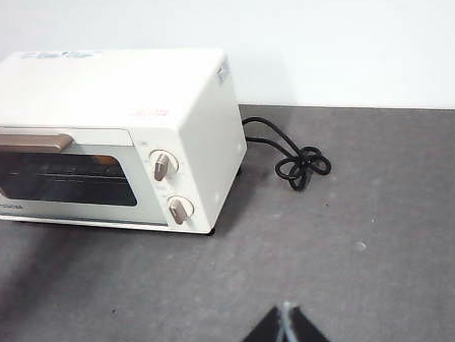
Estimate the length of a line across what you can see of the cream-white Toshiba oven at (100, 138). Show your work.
Actual size ~ 27.0 cm
Opposite edges: (100, 51), (100, 225)
Size in the image = 225 - 51 = 174 px
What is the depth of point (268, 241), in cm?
67.5
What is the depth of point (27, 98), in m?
0.629
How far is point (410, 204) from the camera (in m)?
0.703
